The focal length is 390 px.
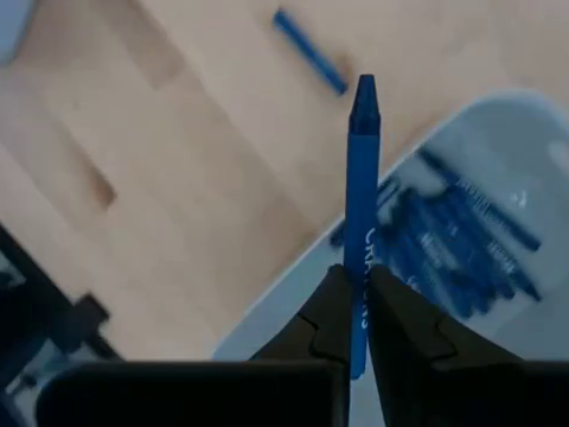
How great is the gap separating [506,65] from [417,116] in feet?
0.171

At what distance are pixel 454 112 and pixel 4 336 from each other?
13.87 inches

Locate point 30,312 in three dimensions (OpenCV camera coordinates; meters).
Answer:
(-0.189, 0.074, 0.301)

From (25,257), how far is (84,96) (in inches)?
5.20

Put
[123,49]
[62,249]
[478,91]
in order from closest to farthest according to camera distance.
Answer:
[478,91], [123,49], [62,249]

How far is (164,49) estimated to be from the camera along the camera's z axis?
235 millimetres

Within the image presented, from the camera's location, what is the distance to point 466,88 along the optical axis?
20.0 cm

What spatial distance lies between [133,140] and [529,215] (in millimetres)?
248

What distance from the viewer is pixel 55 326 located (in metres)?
0.302

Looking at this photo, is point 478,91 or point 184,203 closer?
point 478,91

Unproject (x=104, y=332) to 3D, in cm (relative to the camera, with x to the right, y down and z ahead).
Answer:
(-13.7, 9.1, 30.4)

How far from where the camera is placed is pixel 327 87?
0.218m

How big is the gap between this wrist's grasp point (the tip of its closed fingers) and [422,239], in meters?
0.131

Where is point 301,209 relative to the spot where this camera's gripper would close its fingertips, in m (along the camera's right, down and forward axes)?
(-0.009, -0.021, 0.133)

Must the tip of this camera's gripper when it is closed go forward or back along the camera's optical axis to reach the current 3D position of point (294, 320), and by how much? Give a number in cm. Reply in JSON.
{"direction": "back", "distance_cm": 3.7}

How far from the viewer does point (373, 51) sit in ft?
0.679

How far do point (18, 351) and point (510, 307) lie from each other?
35.4cm

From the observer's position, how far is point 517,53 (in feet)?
0.623

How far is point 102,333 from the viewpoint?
305 mm

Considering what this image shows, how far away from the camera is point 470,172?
210mm

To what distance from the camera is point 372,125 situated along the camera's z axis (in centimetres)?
8.7

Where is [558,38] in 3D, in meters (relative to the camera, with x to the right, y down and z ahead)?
(0.141, -0.090, 0.184)

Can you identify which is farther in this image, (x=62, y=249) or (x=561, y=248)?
(x=62, y=249)

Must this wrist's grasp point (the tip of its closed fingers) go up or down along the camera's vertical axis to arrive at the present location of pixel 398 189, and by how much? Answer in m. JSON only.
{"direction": "up", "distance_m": 0.033}

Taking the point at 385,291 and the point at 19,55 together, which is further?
the point at 19,55

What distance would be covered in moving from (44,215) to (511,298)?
1.053 ft

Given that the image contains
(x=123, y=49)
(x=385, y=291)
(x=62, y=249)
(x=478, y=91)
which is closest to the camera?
(x=385, y=291)
